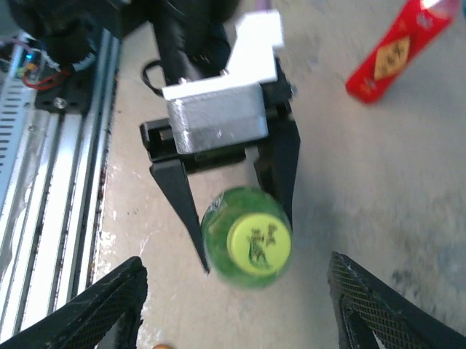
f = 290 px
Which image direction, right or left, takes a centred tool toward the red bottle at (423, 18)?
1: left
2: right
Answer: 2
Which is horizontally closer to the right edge of the image, the red bottle at (423, 18) or the cap at (259, 238)?
1: the cap
2: the red bottle
Answer: 2
